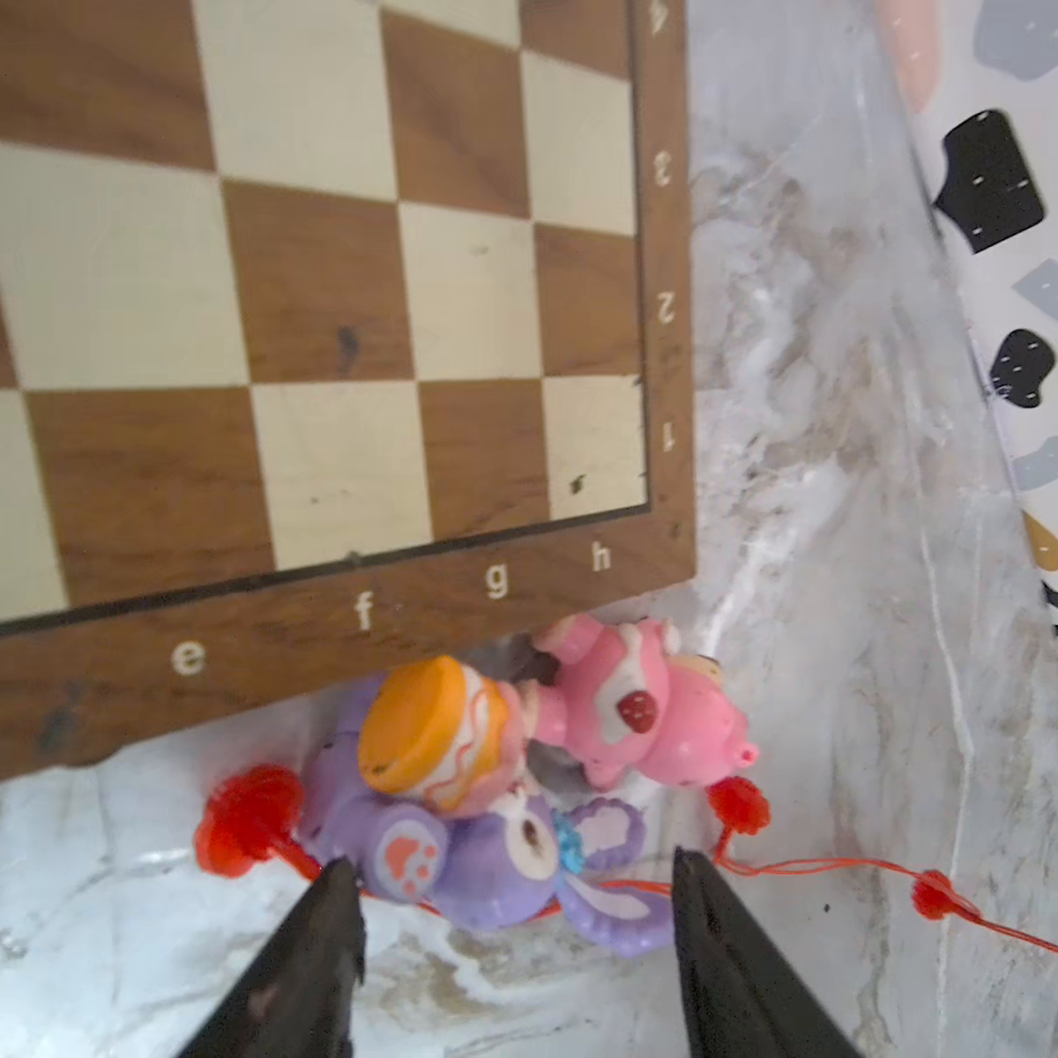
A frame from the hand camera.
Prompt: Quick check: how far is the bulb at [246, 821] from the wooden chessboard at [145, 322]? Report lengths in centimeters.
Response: 8 centimeters

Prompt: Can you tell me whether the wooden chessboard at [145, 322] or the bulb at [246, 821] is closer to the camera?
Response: The wooden chessboard

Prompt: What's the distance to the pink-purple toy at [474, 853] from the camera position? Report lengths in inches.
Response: 4 inches

